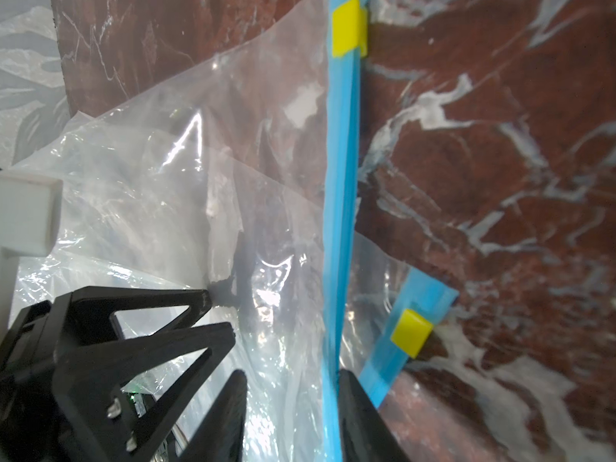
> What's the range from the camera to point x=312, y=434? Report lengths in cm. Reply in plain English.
In camera coordinates, point x=312, y=434 has a depth of 14.1 cm.
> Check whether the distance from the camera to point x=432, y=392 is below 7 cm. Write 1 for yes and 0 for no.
0
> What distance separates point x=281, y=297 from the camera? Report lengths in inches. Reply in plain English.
Seen from the camera, point x=281, y=297 lies at a depth of 5.5 in.
